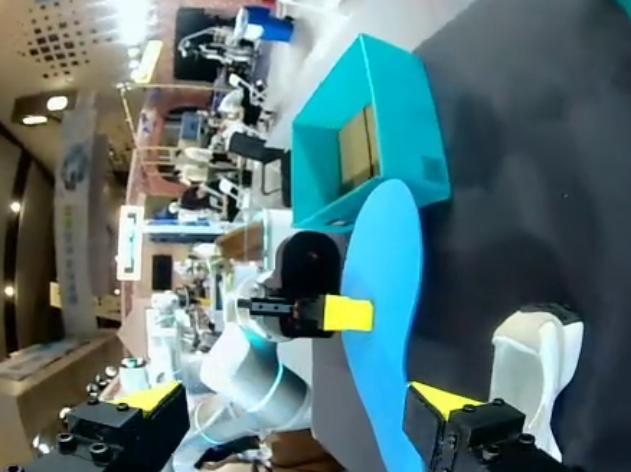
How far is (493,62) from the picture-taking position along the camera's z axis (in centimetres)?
35.6

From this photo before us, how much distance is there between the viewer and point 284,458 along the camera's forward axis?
5.210ft

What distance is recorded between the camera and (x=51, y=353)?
404.4cm

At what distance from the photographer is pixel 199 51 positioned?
5.105 meters

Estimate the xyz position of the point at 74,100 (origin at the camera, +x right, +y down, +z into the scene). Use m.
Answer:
(-4.956, -3.152, 4.439)

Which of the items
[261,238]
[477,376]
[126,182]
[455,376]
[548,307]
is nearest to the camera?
[548,307]

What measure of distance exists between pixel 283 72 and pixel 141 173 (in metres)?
3.872

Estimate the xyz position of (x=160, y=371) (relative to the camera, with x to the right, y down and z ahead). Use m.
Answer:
(-0.925, 0.792, 1.505)

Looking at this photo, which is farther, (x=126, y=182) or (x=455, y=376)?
(x=126, y=182)

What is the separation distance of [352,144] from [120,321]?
6938mm

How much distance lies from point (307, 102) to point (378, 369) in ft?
2.083

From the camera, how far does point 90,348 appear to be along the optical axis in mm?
4771

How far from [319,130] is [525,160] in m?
0.568

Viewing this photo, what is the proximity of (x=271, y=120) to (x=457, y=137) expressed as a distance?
4209 mm

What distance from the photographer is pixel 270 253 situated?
1.417 m

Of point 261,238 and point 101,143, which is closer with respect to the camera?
point 261,238

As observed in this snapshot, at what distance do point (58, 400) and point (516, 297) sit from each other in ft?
20.185

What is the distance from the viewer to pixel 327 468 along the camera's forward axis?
5.375 ft

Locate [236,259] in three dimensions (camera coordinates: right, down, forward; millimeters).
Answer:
(-406, 119, 1535)

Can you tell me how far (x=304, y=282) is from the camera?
12.32 inches

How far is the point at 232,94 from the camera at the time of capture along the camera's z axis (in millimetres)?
4253

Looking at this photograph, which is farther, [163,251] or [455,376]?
[163,251]

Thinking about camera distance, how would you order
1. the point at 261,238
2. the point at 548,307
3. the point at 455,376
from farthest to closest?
the point at 261,238, the point at 455,376, the point at 548,307
